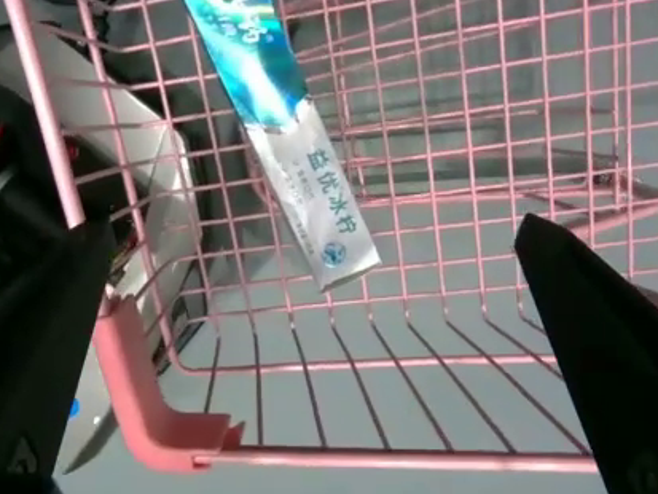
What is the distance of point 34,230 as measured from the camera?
2.490 ft

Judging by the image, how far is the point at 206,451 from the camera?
23.2cm

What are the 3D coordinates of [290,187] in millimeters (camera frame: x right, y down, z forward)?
(-21, -32, 280)

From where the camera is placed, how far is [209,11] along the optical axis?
0.899 feet

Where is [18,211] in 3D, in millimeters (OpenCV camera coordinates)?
(-473, -54, 750)

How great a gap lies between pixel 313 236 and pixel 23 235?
0.649m

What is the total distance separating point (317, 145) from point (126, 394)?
0.513ft

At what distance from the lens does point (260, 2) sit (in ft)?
0.922

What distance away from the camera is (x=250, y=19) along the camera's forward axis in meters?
0.281

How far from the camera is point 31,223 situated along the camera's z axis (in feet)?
2.485

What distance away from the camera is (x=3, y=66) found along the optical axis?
2.191 feet

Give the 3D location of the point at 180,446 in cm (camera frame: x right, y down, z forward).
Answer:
(-6.8, 9.1, 23.2)

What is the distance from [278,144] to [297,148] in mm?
11

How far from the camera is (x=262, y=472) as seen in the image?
1010 millimetres

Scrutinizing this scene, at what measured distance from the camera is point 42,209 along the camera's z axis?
2.496 feet
